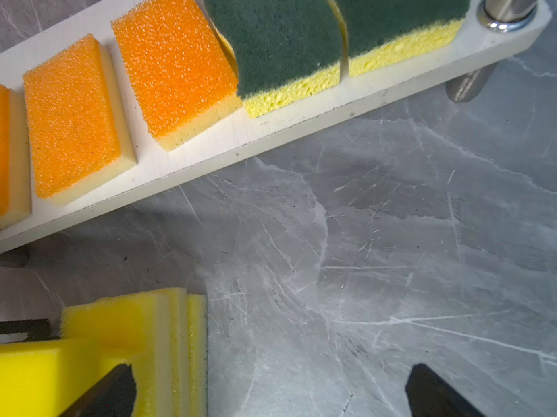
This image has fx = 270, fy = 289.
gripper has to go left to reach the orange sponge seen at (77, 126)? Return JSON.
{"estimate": true}
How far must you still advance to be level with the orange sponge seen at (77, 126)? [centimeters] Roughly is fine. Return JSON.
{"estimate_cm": 15}
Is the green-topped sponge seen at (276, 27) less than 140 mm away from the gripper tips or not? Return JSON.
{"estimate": false}
